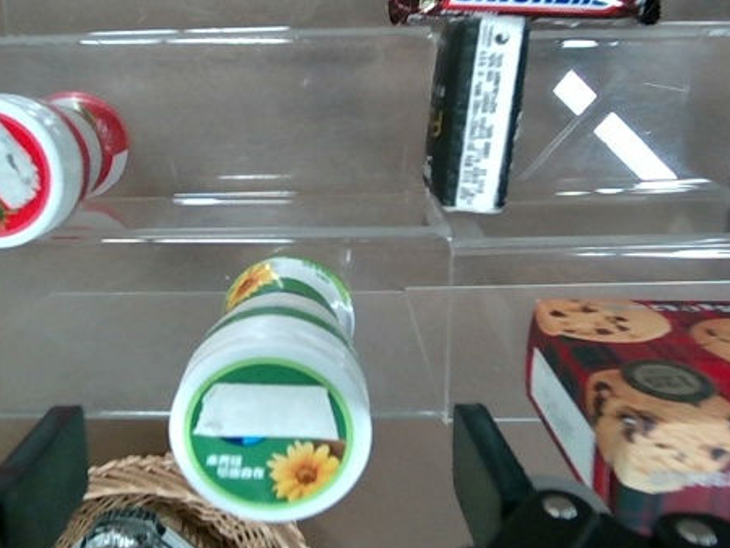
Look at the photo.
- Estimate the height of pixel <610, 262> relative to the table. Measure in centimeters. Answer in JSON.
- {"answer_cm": 14.5}
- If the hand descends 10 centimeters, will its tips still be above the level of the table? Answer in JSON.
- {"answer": true}
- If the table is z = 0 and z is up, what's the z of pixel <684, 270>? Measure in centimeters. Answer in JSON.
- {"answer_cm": 14.7}
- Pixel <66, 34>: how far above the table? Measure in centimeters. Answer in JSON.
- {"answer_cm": 0.0}
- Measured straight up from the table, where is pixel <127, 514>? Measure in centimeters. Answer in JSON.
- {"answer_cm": 5.9}
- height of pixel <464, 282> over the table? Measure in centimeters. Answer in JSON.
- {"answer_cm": 14.4}
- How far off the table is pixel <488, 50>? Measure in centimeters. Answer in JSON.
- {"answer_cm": 14.2}
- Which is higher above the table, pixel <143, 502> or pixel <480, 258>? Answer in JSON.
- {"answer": "pixel <480, 258>"}
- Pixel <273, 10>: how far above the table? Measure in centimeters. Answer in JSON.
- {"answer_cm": 0.0}
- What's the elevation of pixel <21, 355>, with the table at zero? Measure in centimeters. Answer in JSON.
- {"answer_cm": 14.8}
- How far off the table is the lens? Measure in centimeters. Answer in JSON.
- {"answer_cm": 38.3}
